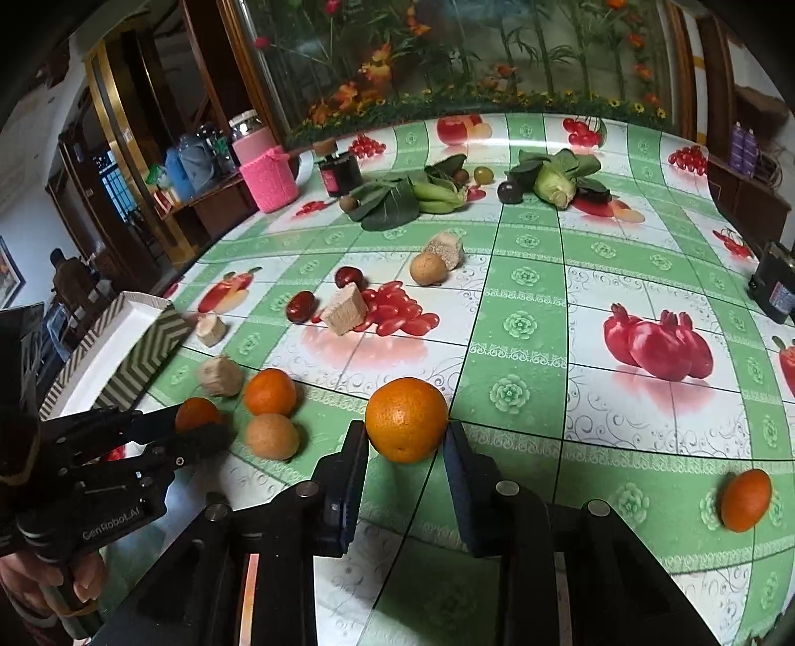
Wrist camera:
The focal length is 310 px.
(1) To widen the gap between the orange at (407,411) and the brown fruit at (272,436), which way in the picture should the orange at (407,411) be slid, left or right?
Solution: Right.
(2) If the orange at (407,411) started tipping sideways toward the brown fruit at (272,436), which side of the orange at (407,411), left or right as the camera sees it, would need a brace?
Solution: Left.
